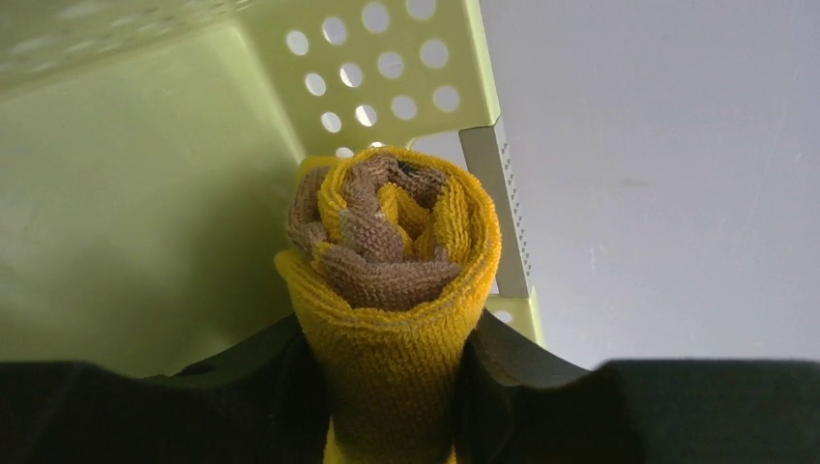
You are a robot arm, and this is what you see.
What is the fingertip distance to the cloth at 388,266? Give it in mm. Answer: Roughly 64 mm.
